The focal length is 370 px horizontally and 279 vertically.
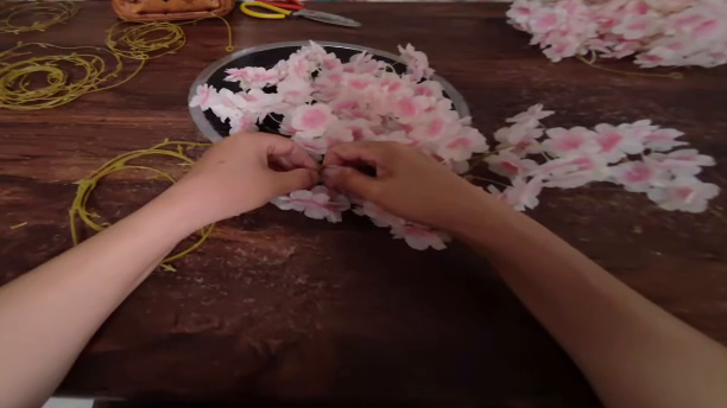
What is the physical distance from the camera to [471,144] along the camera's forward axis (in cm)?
35.9

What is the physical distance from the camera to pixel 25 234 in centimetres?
24.7

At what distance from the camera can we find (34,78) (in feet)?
1.083

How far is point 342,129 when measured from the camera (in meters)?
0.353

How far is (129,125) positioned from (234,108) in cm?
12.2

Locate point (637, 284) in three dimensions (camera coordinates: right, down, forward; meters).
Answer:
(0.183, 0.066, 0.380)

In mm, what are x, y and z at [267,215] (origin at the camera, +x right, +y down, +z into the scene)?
(-78, 16, 319)

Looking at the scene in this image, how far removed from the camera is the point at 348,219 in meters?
0.335

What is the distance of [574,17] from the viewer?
52.9 cm

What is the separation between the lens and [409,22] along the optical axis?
0.572 meters

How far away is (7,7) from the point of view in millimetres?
394

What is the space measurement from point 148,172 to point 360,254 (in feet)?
0.658

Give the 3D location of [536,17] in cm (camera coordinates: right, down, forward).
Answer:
(22.5, -32.2, 52.1)

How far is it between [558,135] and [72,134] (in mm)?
469

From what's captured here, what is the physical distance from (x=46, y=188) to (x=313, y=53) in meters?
0.352

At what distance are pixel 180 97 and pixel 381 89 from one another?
0.220 m

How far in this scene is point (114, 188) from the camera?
0.290 metres

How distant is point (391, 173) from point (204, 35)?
404mm
